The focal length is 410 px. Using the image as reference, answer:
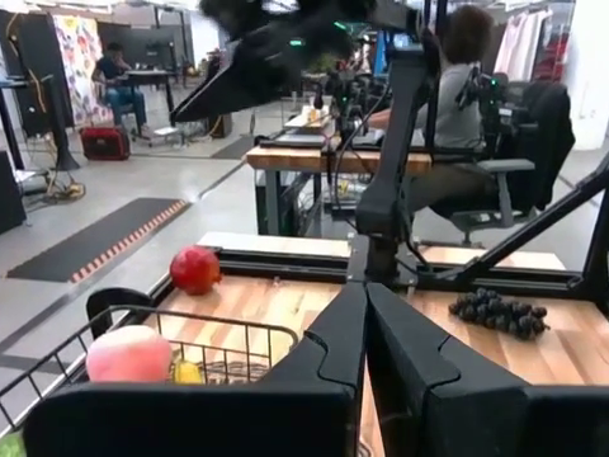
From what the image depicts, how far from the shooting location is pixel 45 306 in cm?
224.1

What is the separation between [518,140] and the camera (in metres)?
1.658

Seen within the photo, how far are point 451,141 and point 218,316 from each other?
1.269 meters

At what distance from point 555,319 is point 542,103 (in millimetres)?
1307

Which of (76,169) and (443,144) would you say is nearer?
(443,144)

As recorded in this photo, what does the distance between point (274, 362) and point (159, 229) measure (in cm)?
274.8

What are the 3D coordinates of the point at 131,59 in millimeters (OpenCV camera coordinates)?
(-2149, -2113, 5266)

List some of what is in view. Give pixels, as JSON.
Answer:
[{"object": "person", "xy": [472, 51]}]

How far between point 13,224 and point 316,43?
3.609 metres

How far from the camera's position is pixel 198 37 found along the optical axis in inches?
206.22

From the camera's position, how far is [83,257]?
2.739 metres

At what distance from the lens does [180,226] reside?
3134mm

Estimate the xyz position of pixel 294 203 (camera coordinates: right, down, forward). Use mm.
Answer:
(-49, -139, 2332)

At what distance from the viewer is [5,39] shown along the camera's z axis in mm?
3814

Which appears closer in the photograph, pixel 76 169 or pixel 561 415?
pixel 561 415

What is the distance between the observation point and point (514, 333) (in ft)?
1.927

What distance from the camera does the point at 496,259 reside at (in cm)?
66.5

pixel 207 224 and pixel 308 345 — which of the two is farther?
pixel 207 224
